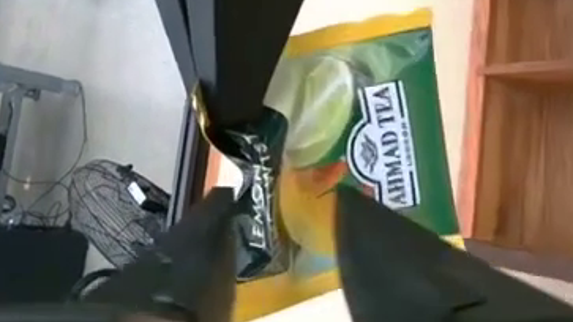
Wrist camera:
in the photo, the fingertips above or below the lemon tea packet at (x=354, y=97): below
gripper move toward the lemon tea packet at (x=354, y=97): right 0.6 inches, up 0.8 inches and forward 0.6 inches
